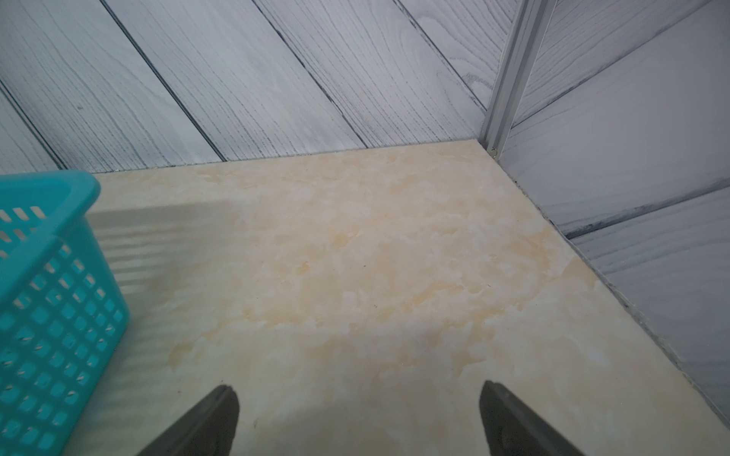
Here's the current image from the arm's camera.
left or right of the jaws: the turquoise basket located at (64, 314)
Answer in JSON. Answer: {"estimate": "left"}
